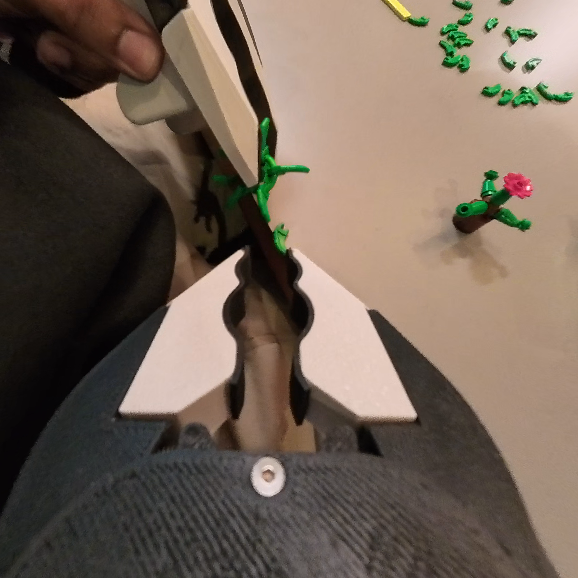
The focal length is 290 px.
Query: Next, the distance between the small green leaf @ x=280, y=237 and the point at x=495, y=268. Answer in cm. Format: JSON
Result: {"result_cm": 12.9}
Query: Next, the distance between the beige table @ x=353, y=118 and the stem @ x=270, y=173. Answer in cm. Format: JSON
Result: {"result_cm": 10.6}
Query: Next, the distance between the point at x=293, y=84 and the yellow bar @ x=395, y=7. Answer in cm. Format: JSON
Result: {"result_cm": 13.7}
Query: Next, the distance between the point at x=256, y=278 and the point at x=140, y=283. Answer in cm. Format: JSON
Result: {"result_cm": 5.7}
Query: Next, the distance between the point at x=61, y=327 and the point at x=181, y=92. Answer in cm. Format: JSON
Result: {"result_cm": 10.5}
